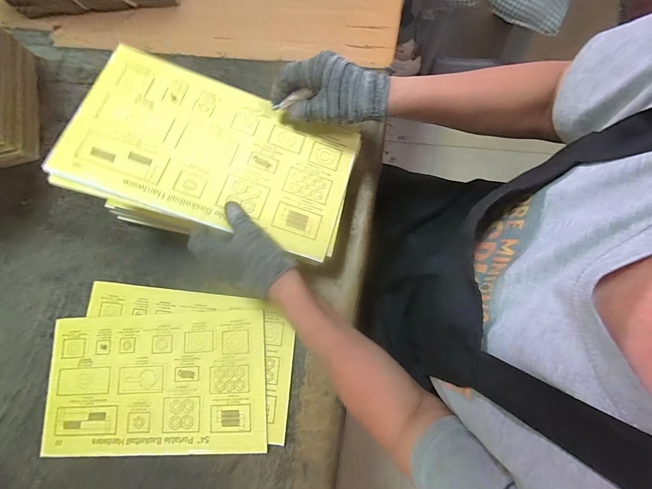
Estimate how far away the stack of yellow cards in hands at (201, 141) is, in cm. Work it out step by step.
Opposite edges: (72, 115), (343, 211)
Actual size ~ 34.8 cm
Size in the image = sqrt((343 - 72)**2 + (211 - 115)**2) = 288 px
Focal length ~ 310 px
Distance from the camera = focal length * actual size / size in the image = 310 * 34.8 / 288 = 37.5 cm
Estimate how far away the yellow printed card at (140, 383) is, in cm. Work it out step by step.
Opposite edges: (47, 388), (265, 383)
Actual size ~ 29.3 cm
Size in the image = sqrt((265 - 47)**2 + (388 - 383)**2) = 218 px
Distance from the camera = focal length * actual size / size in the image = 310 * 29.3 / 218 = 41.7 cm
